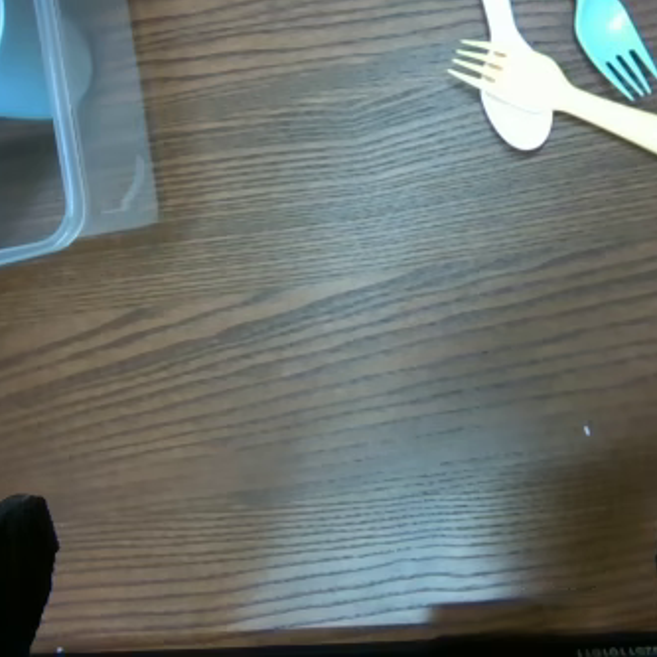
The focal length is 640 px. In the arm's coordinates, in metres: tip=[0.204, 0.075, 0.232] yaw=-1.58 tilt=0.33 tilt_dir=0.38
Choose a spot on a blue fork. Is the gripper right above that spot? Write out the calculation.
Blue fork: at (610, 36)
Where the gripper would land: (411, 311)
Offset right in the picture ≈ 0.092 m
Offset up in the picture ≈ 0.133 m
Picture right, in the arm's axes = (cos(yaw), sin(yaw)) = (cos(-1.58), sin(-1.58)) = (-0.009, -1.000)
Picture up, in the arm's axes = (-sin(yaw), cos(yaw)) = (1.000, -0.009)
Move = offset right × picture right + offset up × picture up = 0.092 × (-0.009, -1.000) + 0.133 × (1.000, -0.009) = (0.132, -0.093) m
Target = tip + move = (0.204, 0.075) + (0.132, -0.093) = (0.336, -0.018) m
Distance to move = √(0.132² + (-0.093)²) = 0.161 m
Lined up (within 0.02 m)? 0.161 ≥ 0.02, so no
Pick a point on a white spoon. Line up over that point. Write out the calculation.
White spoon: at (521, 125)
Where the gripper would land: (411, 311)
Offset right in the picture ≈ 0.052 m
Offset up in the picture ≈ 0.092 m
Picture right, in the arm's axes = (cos(yaw), sin(yaw)) = (cos(-1.58), sin(-1.58)) = (-0.009, -1.000)
Picture up, in the arm's axes = (-sin(yaw), cos(yaw)) = (1.000, -0.009)
Move = offset right × picture right + offset up × picture up = 0.052 × (-0.009, -1.000) + 0.092 × (1.000, -0.009) = (0.092, -0.053) m
Target = tip + move = (0.204, 0.075) + (0.092, -0.053) = (0.296, 0.022) m
Distance to move = √(0.092² + (-0.053)²) = 0.106 m
Lined up before the move (within 0.02 m)? 0.106 ≥ 0.02, so no
